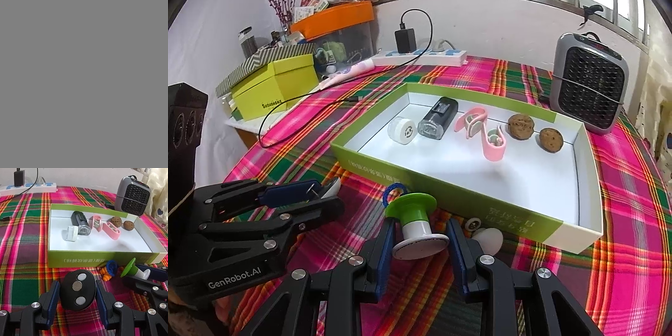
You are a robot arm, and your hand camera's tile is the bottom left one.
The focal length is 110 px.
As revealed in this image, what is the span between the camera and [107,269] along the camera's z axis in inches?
5.87

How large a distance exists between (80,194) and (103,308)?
43.4 cm

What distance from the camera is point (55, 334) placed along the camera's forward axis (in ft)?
0.319

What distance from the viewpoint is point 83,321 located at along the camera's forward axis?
11.5cm

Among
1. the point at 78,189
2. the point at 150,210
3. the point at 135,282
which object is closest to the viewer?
the point at 135,282

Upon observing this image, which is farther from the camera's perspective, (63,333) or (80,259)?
(80,259)

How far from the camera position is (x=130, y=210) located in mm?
327

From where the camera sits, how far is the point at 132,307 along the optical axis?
13.8 cm

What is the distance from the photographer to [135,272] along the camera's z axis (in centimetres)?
13.6

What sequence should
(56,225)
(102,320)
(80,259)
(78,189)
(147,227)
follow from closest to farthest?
(102,320), (80,259), (56,225), (147,227), (78,189)

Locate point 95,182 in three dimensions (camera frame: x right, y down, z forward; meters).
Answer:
(0.069, -0.395, 0.550)

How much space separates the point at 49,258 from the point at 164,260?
27.0 centimetres

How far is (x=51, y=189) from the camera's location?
0.366m

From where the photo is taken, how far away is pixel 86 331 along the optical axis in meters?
0.107

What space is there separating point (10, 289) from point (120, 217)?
11.46 inches

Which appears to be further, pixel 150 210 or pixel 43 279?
pixel 150 210

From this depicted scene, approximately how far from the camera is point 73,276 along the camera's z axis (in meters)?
0.117

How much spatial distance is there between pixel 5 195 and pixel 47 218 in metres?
0.263

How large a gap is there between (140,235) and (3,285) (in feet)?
1.049

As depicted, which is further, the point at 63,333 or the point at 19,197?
the point at 19,197

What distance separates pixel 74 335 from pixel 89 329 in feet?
0.063

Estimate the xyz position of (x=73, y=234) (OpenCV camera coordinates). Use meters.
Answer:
(-0.018, -0.029, 0.184)

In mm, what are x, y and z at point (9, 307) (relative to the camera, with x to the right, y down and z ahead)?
(-88, 67, 102)
